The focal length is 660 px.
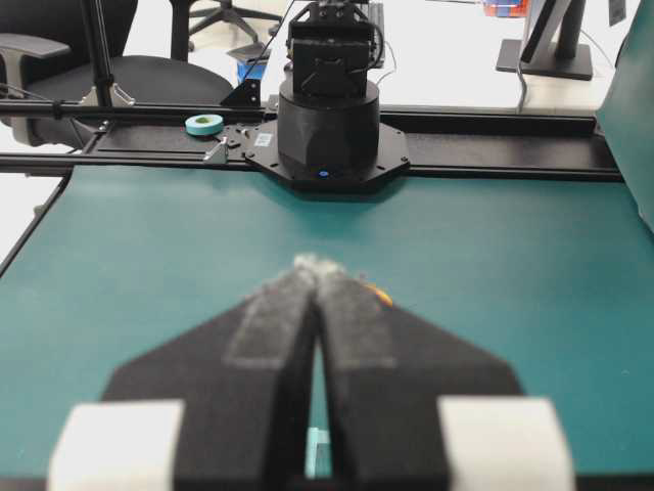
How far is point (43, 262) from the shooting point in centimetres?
58.3

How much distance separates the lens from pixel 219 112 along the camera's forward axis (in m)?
0.86

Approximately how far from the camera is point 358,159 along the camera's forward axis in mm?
722

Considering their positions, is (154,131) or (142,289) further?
(154,131)

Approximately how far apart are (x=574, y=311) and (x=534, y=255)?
0.09 m

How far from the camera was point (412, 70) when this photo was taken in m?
1.10

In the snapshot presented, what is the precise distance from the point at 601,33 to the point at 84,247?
108.1 cm

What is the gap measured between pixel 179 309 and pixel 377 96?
1.055 ft

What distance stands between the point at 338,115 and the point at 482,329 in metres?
0.28

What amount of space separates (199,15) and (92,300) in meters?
2.48

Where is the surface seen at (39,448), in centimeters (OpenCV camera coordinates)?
(-17.3, 11.8, 40.5)

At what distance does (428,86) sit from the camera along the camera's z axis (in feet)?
3.38

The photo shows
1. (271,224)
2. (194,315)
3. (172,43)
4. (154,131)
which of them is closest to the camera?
(194,315)

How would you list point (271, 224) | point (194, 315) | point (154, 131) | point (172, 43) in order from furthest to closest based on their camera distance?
point (172, 43)
point (154, 131)
point (271, 224)
point (194, 315)

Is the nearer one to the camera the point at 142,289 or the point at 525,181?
the point at 142,289

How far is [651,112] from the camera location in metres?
0.70

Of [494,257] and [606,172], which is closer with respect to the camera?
[494,257]

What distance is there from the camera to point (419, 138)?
0.84 meters

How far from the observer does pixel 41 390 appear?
17.64 inches

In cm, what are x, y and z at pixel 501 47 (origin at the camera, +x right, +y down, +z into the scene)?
(32.3, -37.5, 120.1)

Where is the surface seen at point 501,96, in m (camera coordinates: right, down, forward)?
(0.269, -0.239, 1.002)

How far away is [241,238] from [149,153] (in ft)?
0.72

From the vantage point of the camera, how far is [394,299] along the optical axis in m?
0.56
